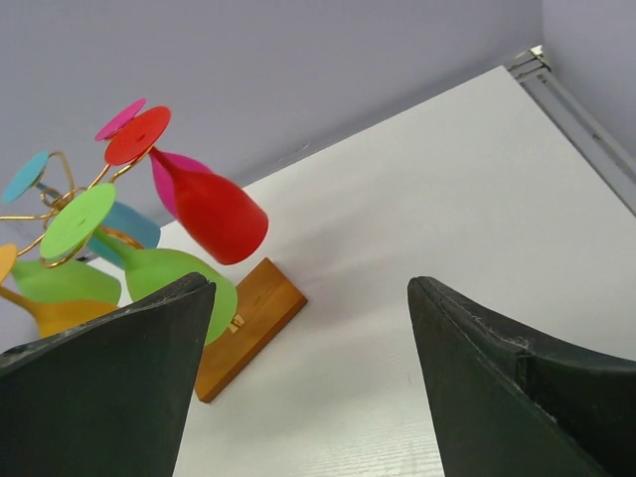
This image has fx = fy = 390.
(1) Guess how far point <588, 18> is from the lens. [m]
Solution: 0.523 metres
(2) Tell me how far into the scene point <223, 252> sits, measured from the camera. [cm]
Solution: 43.0 centimetres
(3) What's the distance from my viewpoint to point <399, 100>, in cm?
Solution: 76.0 centimetres
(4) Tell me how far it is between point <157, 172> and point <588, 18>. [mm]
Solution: 591 millimetres
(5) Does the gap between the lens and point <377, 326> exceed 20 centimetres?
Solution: yep
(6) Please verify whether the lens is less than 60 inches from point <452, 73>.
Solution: yep
